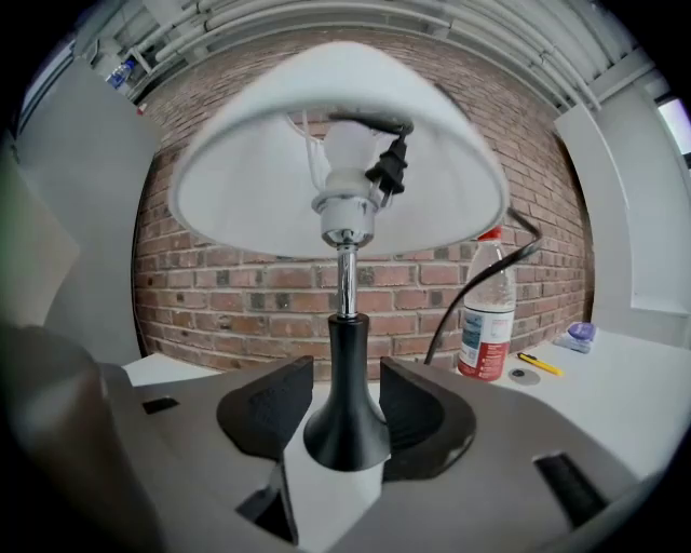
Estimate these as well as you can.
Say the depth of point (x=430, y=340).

Roughly 36.5 cm.

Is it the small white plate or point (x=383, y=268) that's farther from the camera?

No small white plate in view, so I can't say.

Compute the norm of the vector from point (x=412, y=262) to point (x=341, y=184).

About 33.0 cm.

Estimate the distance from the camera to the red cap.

Depth: 15.4 cm.

